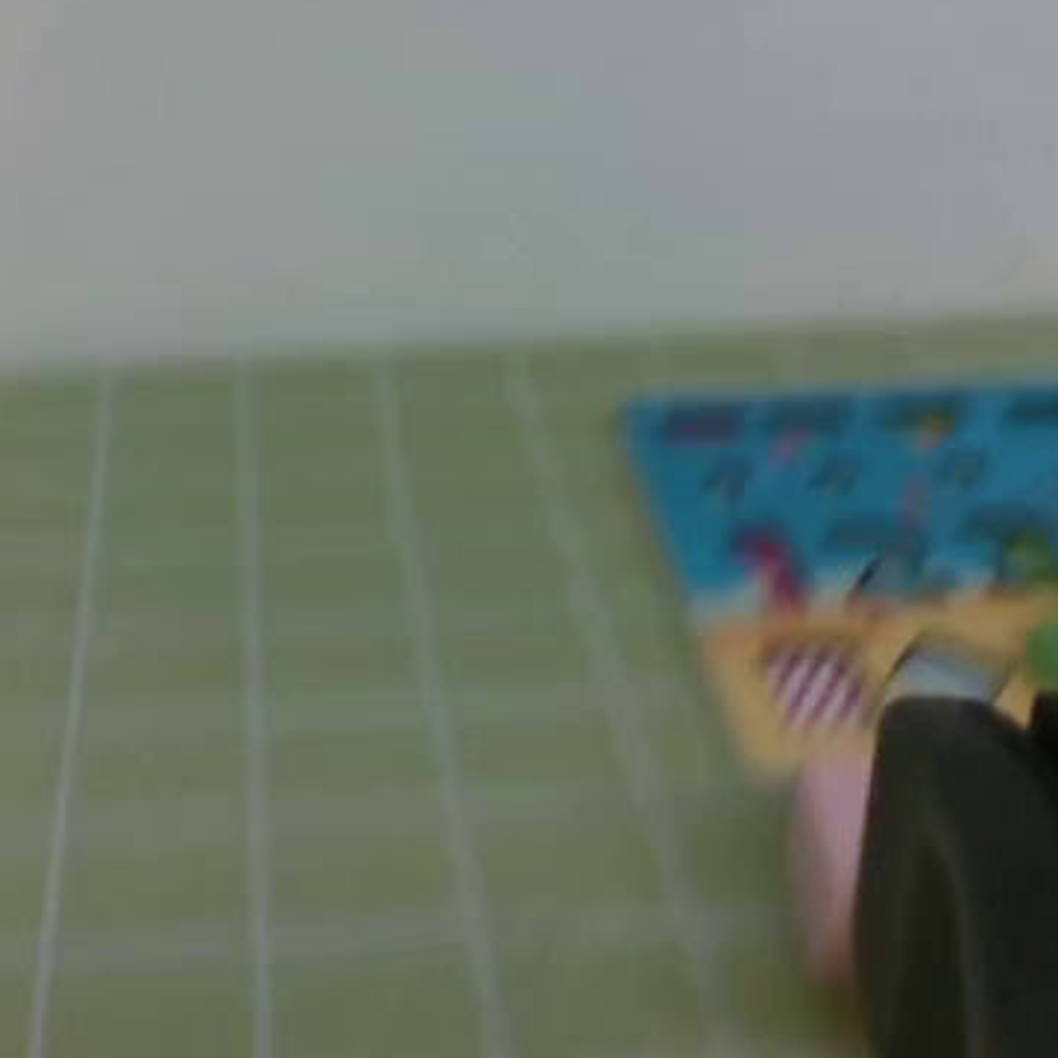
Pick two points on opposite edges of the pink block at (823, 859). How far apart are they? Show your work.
True span ≈ 4.7 cm
Edges: (813, 970), (834, 757)
Apparent span = √((834 - 813)² + (970 - 757)²) = 214 px
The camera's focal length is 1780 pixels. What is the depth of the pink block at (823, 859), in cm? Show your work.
Depth = focal length · true span / apparent span = 1780 · 4.7 / 214 = 39.1 cm
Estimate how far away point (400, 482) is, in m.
0.591
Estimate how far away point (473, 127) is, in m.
0.627
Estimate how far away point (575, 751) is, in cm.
47.2
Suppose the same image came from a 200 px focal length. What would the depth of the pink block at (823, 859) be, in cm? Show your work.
Depth = focal length · true span / apparent span = 200 · 4.7 / 214 = 4.4 cm
